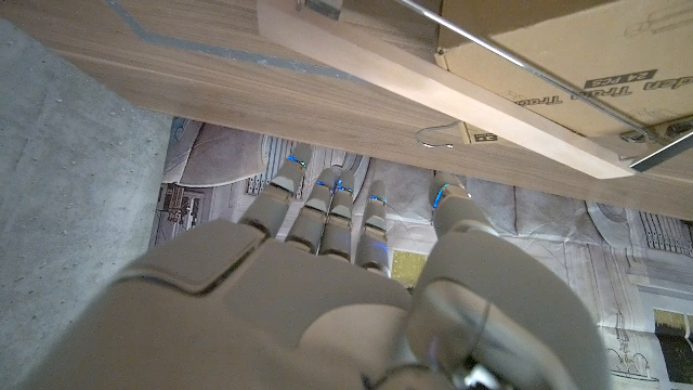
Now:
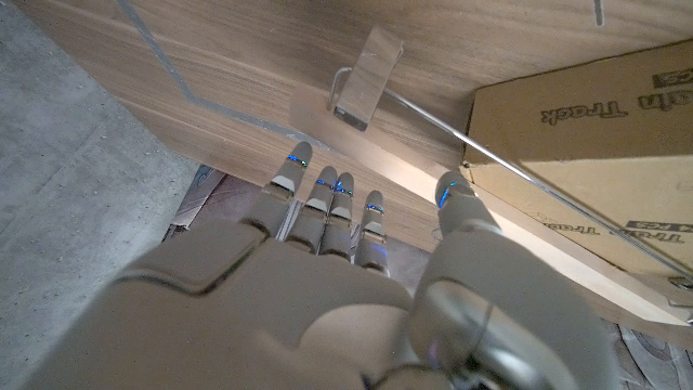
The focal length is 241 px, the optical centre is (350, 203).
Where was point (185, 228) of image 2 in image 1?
[177, 184]
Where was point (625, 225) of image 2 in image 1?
[583, 87]
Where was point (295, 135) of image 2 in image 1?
[267, 61]
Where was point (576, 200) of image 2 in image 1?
[540, 69]
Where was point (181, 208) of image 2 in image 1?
[167, 166]
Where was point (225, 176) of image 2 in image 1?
[203, 124]
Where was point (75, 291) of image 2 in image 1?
[91, 260]
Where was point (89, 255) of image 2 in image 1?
[91, 225]
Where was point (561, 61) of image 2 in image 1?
out of view
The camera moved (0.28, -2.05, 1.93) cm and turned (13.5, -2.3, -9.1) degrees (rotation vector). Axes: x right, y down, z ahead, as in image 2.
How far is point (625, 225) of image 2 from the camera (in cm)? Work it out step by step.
Same point in image 1: (583, 87)
Lens distortion: small, but non-square pixels can throw off triangulation
Depth ≈ 15.2 cm
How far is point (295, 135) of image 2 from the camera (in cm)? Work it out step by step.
Same point in image 1: (267, 61)
Lens distortion: small, but non-square pixels can throw off triangulation
Depth ≈ 33.4 cm
